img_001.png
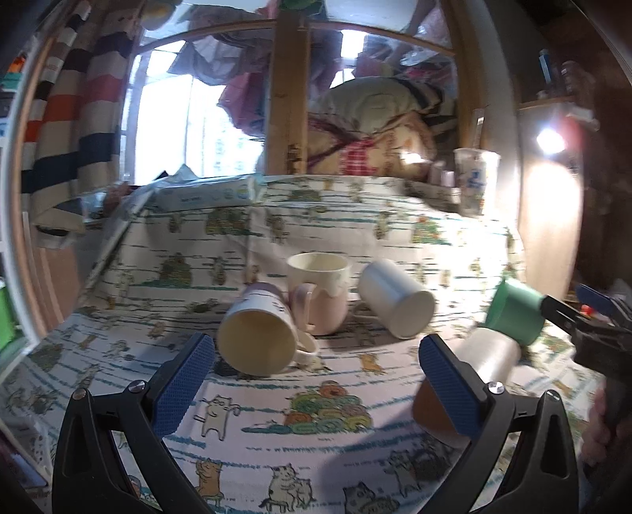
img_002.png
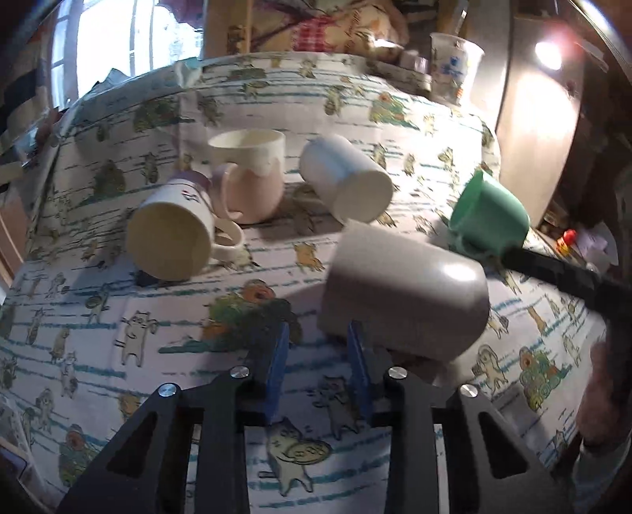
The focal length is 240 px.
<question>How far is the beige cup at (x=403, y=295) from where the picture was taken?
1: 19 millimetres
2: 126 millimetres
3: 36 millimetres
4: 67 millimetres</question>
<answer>2</answer>
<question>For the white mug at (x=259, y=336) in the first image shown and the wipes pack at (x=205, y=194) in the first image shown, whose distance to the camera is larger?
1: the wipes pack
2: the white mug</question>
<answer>1</answer>
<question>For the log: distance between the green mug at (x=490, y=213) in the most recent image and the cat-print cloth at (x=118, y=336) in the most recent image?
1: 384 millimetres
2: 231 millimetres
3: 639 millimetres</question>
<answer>1</answer>
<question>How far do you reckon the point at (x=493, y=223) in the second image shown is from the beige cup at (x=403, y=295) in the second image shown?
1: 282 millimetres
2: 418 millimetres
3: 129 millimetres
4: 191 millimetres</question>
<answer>4</answer>
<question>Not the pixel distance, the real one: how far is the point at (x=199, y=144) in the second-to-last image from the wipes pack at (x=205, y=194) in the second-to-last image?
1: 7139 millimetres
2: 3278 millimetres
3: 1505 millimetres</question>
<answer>3</answer>
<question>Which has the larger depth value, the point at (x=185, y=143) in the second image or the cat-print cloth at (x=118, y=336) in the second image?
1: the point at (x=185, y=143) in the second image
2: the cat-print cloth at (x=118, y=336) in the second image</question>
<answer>1</answer>
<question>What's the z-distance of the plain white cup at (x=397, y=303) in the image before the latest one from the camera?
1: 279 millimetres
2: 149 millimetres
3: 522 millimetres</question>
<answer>1</answer>
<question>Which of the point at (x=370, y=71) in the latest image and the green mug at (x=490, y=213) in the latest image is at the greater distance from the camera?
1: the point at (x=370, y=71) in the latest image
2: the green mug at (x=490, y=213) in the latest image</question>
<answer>1</answer>
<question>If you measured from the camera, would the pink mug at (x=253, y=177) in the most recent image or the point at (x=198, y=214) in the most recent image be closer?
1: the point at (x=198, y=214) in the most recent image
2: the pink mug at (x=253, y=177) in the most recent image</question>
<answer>1</answer>
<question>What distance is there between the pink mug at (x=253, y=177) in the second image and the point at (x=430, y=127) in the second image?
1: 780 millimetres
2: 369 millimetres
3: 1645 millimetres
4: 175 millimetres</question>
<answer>2</answer>
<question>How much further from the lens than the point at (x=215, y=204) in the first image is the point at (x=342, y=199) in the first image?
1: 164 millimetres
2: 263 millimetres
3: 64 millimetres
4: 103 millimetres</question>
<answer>4</answer>
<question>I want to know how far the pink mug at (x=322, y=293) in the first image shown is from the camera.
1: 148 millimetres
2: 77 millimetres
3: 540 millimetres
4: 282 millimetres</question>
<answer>4</answer>
